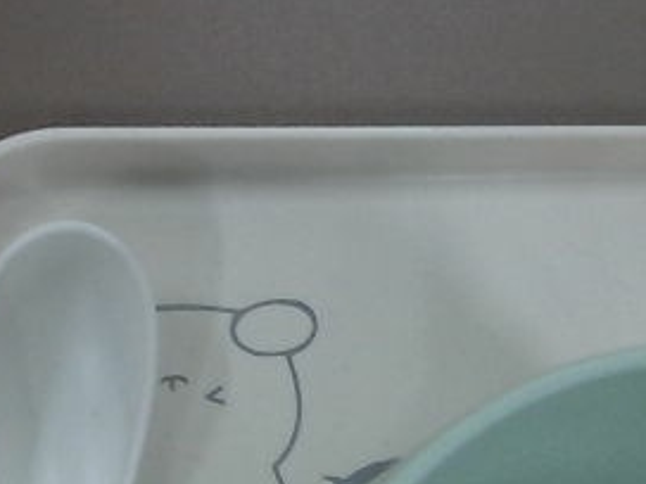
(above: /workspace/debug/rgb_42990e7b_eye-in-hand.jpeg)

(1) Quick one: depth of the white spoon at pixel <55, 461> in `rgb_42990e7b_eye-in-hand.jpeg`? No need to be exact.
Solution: Estimated at 21 cm.
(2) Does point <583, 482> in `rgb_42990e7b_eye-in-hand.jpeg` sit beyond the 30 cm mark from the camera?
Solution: Nope.
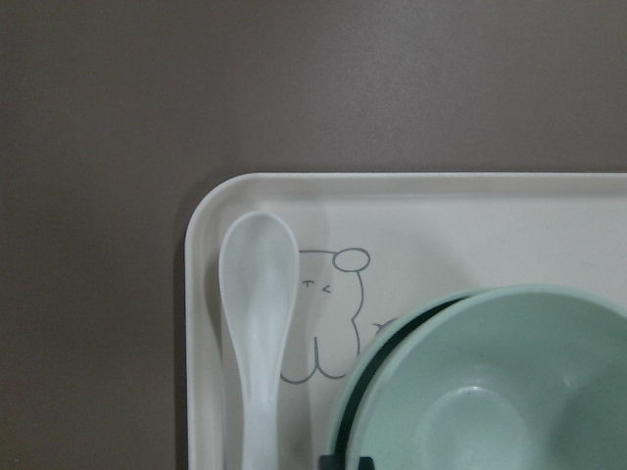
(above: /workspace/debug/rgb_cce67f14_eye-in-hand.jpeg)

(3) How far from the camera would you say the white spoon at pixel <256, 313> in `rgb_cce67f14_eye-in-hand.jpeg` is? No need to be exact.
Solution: Close to 20 cm.
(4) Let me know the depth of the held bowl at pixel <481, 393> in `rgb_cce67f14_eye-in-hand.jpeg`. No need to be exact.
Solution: Estimated at 21 cm.
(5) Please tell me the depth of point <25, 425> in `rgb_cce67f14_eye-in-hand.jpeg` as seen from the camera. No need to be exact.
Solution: Estimated at 19 cm.
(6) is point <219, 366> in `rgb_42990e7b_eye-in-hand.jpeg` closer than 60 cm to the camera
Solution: Yep.
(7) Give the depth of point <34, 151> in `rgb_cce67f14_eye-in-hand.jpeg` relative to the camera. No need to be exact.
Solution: I'd estimate 21 cm.
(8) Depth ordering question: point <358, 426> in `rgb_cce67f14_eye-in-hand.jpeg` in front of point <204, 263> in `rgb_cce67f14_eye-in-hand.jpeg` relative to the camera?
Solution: Yep.
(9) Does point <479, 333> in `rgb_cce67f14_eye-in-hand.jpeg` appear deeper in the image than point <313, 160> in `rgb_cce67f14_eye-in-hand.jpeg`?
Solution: Nope.
